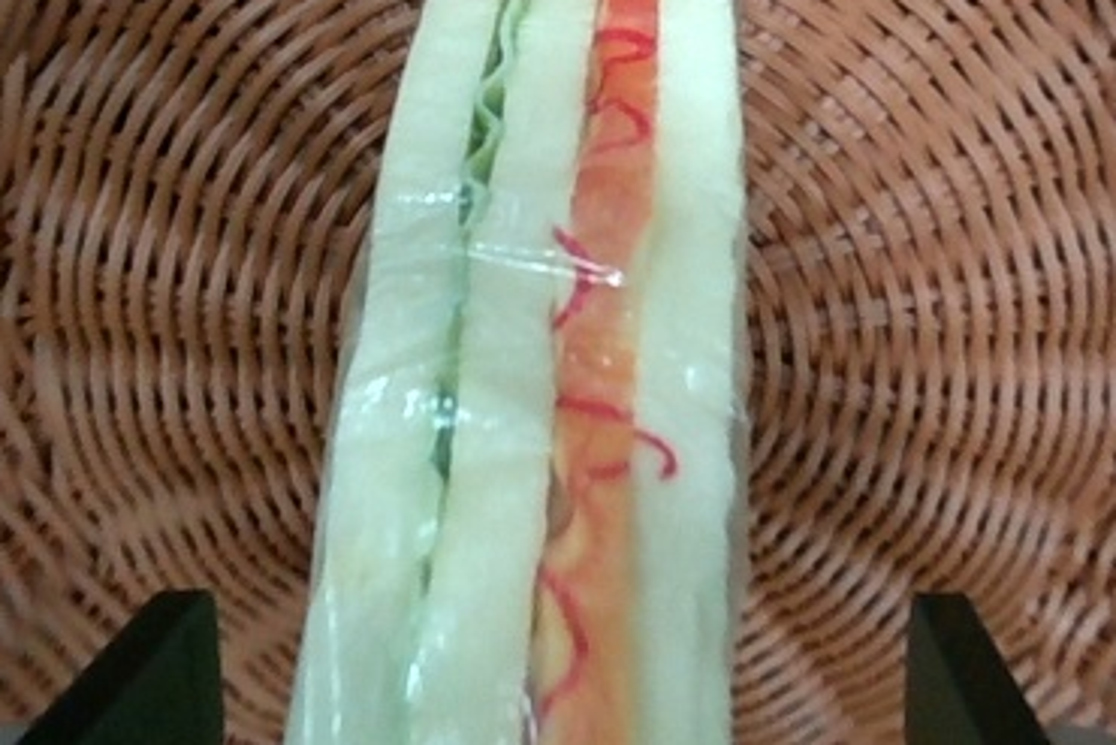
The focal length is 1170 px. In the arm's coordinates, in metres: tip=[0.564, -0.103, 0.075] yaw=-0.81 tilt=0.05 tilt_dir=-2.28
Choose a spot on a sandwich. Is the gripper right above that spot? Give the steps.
Sandwich: pixel (565, 399)
Going straight down, the gripper lands at: (573, 610)
Error right in the picture ≈ 0.001 m
Error up in the picture ≈ 0.038 m
Picture right, in the arm's axes = (cos(yaw), sin(yaw)) = (cos(-0.81), sin(-0.81)) = (0.689, -0.724)
Picture up, in the arm's axes = (-sin(yaw), cos(yaw)) = (0.724, 0.689)
Move = error right * picture right + error up * picture up = 0.001 * (0.689, -0.724) + 0.038 * (0.724, 0.689) = (0.028, 0.025) m
New position = tip + move = (0.564, -0.103) + (0.028, 0.025) = (0.592, -0.078) m
Length of the move = sqrt(0.028^2 + 0.025^2) = 0.038 m
Lined up (within 0.02 m)? 0.038 >= 0.02, so no
